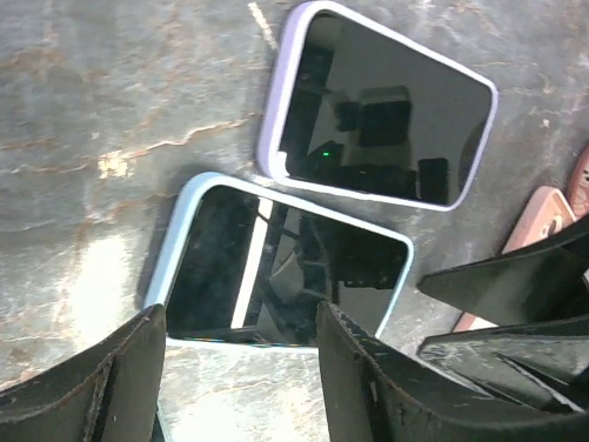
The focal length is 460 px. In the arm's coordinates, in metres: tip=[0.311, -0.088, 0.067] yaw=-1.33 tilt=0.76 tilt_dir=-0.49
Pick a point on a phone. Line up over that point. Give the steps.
Phone: at (375, 118)
Spot straight below the gripper: (178, 271)
Gap right in the picture ≈ 0.102 m
Gap up in the picture ≈ 0.056 m
Picture right, in the arm's axes = (cos(yaw), sin(yaw)) = (cos(-1.33), sin(-1.33)) = (0.238, -0.971)
Picture up, in the arm's axes = (-sin(yaw), cos(yaw)) = (0.971, 0.238)
Move = gap right · picture right + gap up · picture up = 0.102 · (0.238, -0.971) + 0.056 · (0.971, 0.238) = (0.079, -0.086) m
Goal = tip + move = (0.311, -0.088) + (0.079, -0.086) = (0.390, -0.174) m
Length of the move = √(0.079² + (-0.086)²) = 0.117 m
Already lined up (within 0.02 m)? 0.117 ≥ 0.02, so no
